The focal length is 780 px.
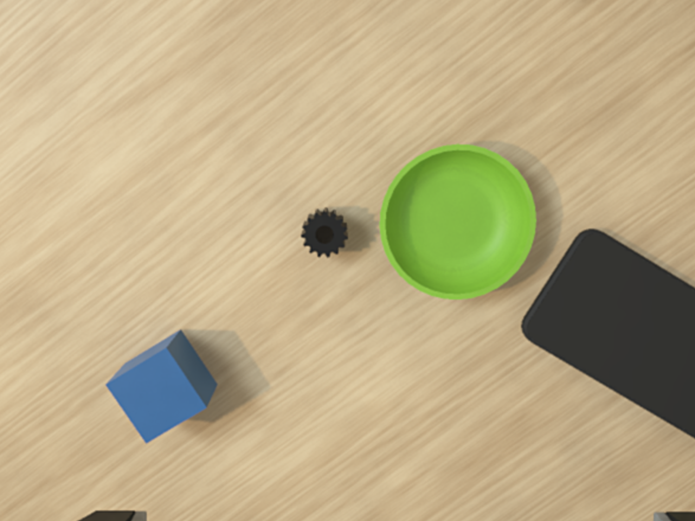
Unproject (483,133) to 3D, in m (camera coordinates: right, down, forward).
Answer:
(0.073, -0.068, 0.421)

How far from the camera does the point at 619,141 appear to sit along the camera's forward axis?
42.3cm

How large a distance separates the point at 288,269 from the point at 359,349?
6.1 centimetres

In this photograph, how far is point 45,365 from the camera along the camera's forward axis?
439 mm

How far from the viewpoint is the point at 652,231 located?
431 mm

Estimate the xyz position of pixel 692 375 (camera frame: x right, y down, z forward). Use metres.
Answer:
(0.191, 0.064, 0.436)

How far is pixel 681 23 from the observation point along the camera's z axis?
41.3cm

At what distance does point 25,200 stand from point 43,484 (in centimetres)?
16.5

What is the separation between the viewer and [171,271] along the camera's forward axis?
0.431 m

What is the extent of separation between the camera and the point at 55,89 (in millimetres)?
415

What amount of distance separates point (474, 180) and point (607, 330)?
11.1cm

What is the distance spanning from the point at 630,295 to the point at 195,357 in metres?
0.241

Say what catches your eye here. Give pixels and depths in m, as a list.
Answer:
- gear [320,242]: 0.412 m
- cube [162,386]: 0.403 m
- bowl [457,222]: 0.425 m
- phone [661,342]: 0.433 m

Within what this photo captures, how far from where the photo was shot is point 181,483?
0.452m

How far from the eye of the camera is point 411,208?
1.387 ft
